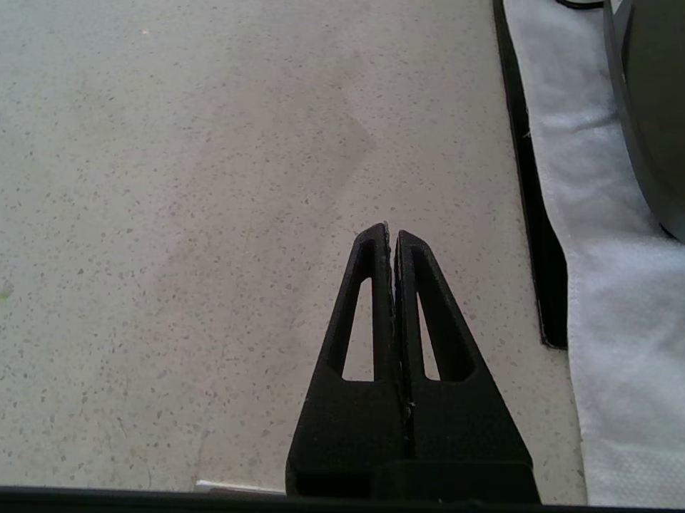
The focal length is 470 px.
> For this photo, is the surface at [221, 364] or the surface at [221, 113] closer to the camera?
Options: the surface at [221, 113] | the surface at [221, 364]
the surface at [221, 364]
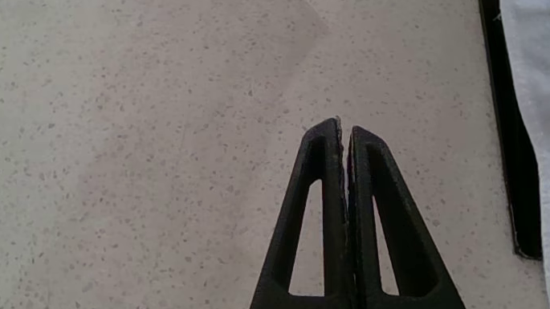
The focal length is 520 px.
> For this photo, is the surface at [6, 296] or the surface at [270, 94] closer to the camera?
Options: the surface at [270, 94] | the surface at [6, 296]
the surface at [6, 296]
